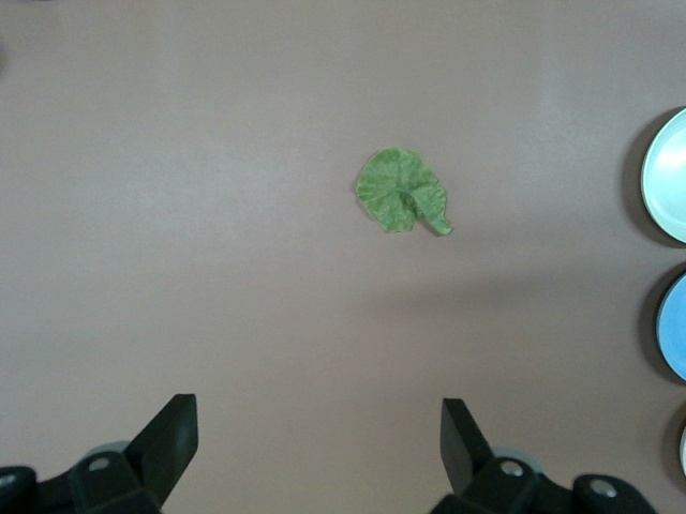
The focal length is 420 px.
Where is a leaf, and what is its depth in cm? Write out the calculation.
Position in the image: (401, 193)
Opposite edges: (379, 222), (433, 175)
Span in the image = √((433 − 379)² + (222 − 175)²) = 72 px
Physical span ≈ 10.0 cm
Depth = focal length × physical span ÷ span in the image = 420 × 10.0 ÷ 72 = 58.3 cm
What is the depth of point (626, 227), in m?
0.59
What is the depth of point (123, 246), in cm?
60.2
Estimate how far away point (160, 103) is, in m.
0.58
